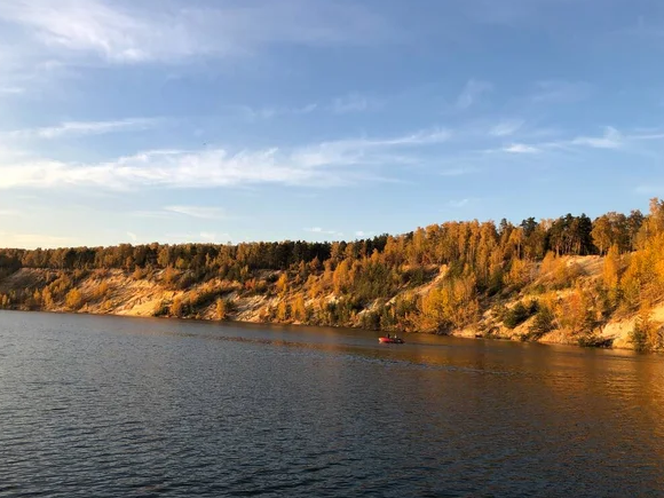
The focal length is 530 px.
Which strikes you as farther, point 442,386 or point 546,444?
point 442,386

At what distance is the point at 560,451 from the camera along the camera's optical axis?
38625 millimetres

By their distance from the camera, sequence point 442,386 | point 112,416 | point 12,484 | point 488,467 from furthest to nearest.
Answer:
point 442,386 → point 112,416 → point 488,467 → point 12,484

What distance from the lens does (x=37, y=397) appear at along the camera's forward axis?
49.5 metres

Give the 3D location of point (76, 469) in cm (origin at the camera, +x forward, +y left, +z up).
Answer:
(3097, 1503, -1300)

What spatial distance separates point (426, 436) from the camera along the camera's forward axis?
41365 mm

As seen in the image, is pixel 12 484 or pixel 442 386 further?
pixel 442 386

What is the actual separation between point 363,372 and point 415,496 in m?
49.0

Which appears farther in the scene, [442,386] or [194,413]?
[442,386]

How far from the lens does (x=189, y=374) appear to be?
68807 mm

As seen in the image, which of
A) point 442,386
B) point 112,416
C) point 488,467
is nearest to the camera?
point 488,467

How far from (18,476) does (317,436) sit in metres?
19.6

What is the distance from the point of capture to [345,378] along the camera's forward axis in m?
71.2

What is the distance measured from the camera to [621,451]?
128 feet

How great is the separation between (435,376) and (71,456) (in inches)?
2125

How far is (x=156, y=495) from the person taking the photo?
27.7 meters

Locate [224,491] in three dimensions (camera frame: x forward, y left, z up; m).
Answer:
(28.61, 5.81, -13.20)

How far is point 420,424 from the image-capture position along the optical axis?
149 feet

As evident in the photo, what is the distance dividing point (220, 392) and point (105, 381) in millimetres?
13814

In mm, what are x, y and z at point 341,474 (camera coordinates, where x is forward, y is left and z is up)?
(32016, -595, -13737)

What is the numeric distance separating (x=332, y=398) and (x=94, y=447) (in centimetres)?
2594

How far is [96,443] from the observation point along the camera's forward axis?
118ft

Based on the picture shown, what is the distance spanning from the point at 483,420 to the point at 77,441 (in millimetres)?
33396
